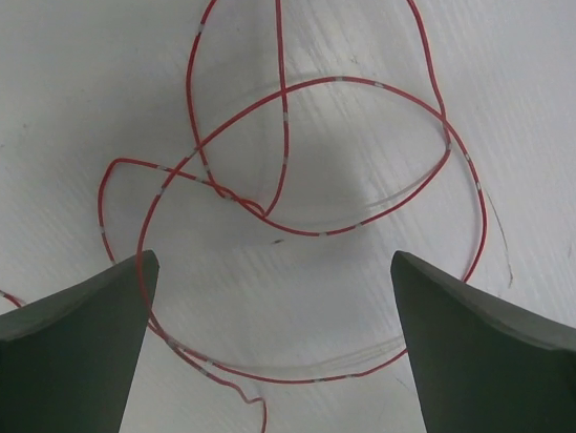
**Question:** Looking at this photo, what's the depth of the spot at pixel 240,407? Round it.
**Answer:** around 8 in

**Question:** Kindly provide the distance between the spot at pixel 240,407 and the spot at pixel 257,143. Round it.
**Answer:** around 5 in

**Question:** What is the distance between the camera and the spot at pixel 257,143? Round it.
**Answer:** around 6 in

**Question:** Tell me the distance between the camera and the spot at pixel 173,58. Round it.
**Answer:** around 6 in

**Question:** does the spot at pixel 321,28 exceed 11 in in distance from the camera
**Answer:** no

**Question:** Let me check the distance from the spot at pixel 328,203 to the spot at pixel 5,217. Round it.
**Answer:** around 5 in

